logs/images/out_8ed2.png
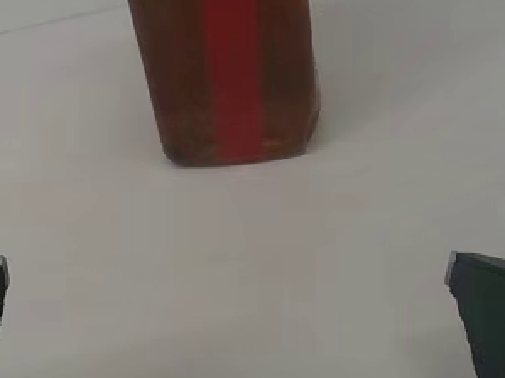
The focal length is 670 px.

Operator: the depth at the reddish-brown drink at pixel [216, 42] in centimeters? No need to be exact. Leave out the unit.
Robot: 18
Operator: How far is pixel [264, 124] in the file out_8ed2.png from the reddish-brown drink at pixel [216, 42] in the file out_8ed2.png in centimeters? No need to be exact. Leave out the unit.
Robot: 3
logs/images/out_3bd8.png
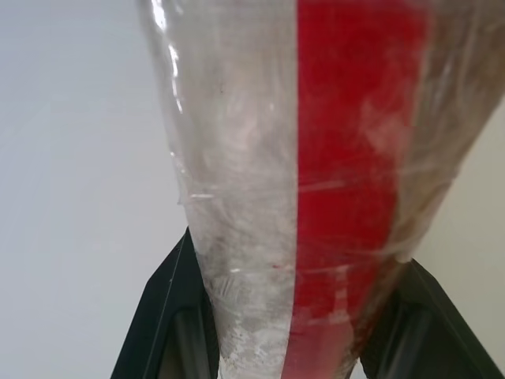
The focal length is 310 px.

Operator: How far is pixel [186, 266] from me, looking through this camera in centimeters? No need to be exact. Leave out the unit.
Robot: 7
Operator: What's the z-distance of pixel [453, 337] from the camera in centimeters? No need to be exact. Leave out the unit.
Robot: 6
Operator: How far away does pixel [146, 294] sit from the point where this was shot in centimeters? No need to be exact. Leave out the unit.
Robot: 7
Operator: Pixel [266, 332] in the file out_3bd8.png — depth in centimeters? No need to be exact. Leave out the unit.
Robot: 7
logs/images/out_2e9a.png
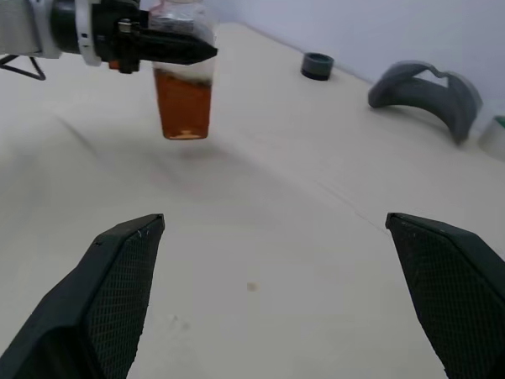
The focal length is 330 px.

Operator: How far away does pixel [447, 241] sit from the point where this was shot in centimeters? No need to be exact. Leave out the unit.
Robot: 8
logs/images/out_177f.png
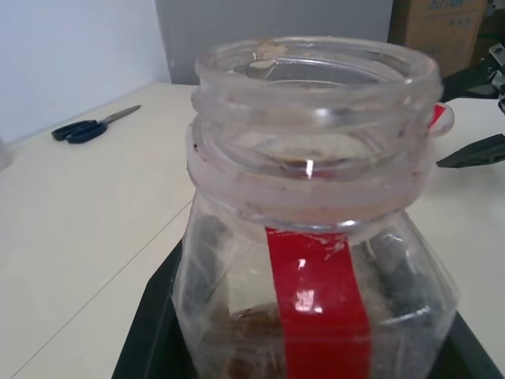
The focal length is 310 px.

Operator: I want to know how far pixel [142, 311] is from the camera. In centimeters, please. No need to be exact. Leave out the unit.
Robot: 7
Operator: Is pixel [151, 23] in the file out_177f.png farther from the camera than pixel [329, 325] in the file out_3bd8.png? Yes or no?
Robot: Yes.
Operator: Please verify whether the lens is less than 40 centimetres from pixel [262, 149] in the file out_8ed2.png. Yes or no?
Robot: Yes.
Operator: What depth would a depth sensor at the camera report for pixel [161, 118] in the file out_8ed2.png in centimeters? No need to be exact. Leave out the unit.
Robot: 19
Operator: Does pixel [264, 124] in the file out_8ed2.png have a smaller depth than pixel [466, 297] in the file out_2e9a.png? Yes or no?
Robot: No.
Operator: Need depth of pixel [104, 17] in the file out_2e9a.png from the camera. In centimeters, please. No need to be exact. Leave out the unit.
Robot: 28
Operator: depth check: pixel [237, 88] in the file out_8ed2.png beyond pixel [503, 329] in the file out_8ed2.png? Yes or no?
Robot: Yes.
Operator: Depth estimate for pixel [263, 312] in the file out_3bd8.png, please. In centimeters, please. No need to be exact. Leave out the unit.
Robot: 6
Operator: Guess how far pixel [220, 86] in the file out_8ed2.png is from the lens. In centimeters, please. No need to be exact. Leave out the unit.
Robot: 19
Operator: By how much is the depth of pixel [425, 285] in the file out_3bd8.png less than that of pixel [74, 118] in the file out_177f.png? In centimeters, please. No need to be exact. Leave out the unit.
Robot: 56
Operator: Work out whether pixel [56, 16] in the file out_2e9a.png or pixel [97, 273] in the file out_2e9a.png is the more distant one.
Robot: pixel [56, 16] in the file out_2e9a.png
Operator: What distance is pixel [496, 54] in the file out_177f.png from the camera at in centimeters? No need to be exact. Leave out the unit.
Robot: 22
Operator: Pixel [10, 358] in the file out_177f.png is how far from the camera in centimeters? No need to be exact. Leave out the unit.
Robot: 21
